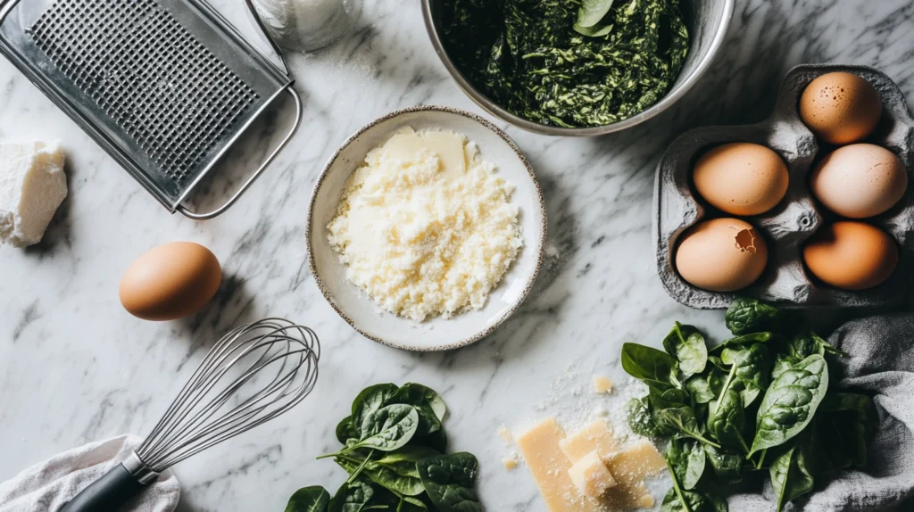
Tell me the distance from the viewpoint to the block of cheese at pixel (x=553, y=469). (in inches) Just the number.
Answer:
18.2
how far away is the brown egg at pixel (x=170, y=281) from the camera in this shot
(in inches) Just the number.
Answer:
16.9
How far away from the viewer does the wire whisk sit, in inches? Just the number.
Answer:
18.5
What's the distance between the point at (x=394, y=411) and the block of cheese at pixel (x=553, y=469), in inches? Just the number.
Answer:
3.9
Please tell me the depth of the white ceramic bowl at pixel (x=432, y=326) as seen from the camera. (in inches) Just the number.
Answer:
17.9
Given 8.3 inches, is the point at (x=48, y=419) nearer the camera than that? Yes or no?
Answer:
No
